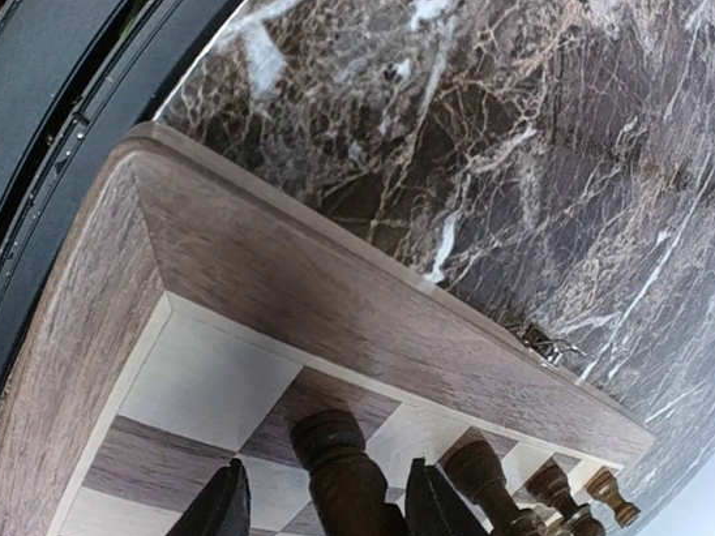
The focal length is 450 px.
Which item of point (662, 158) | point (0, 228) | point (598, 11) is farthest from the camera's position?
point (662, 158)

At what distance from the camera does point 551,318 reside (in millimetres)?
156

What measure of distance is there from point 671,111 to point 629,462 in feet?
0.608

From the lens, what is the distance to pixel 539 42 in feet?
0.344

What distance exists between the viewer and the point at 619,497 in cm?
18.4

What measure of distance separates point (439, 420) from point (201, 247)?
81mm

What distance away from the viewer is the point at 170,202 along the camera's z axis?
0.226ft

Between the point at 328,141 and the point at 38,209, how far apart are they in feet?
0.226

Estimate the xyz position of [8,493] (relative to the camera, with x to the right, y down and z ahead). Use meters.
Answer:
(-0.090, 0.060, 0.081)

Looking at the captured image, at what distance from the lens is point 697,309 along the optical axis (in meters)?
0.209

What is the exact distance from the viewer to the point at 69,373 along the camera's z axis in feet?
0.246

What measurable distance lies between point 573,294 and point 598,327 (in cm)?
3.2

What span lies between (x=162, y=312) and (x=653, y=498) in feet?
1.806

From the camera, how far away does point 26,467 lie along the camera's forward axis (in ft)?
0.263

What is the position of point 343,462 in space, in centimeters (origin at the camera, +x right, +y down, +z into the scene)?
(-0.3, 4.3, 9.3)

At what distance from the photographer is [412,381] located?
0.107 meters

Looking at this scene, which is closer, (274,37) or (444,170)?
(274,37)

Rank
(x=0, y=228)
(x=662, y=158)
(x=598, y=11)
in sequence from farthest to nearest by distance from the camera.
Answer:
(x=662, y=158), (x=598, y=11), (x=0, y=228)

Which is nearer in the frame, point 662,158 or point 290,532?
point 290,532

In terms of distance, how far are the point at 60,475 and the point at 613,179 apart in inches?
7.43

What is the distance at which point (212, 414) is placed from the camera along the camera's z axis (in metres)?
0.091

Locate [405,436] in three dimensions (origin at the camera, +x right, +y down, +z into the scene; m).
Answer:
(0.013, 0.046, 0.117)

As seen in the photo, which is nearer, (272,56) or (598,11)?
(272,56)
